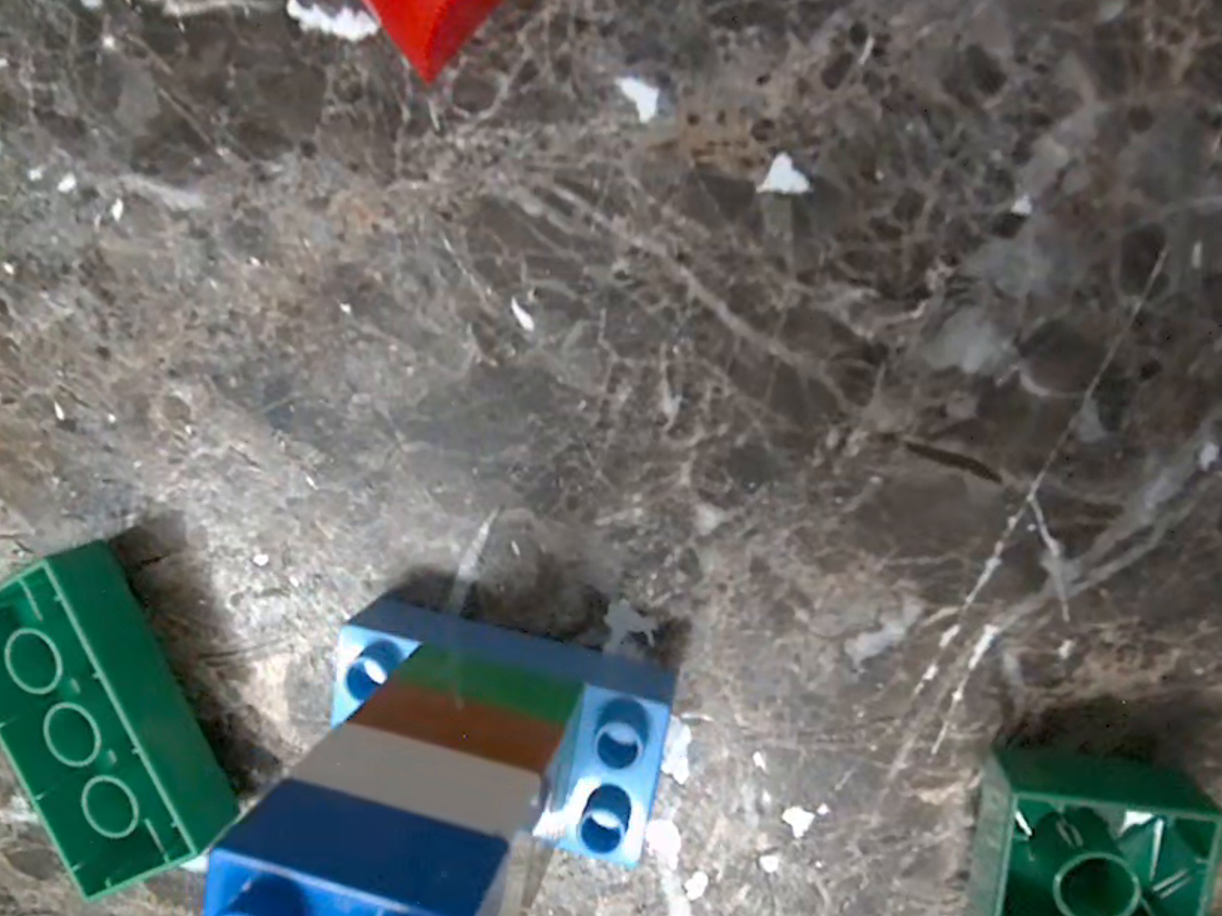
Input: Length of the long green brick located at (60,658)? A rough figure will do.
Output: About 65 mm.
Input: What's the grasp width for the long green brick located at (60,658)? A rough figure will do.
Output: About 38 mm.
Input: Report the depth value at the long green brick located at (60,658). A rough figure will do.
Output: About 202 mm.
